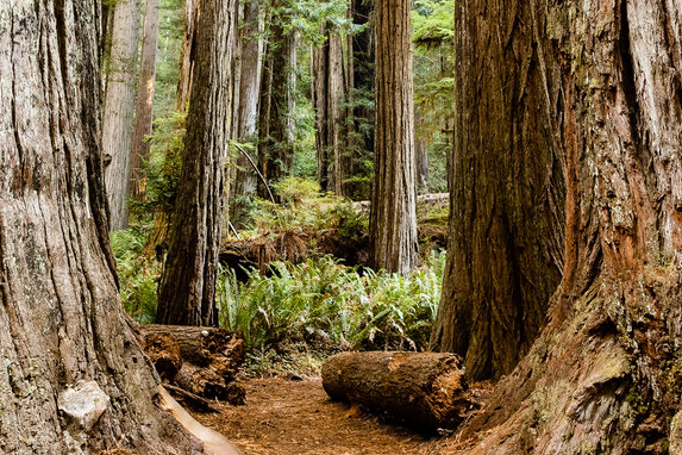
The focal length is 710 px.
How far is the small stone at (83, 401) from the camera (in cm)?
256.1
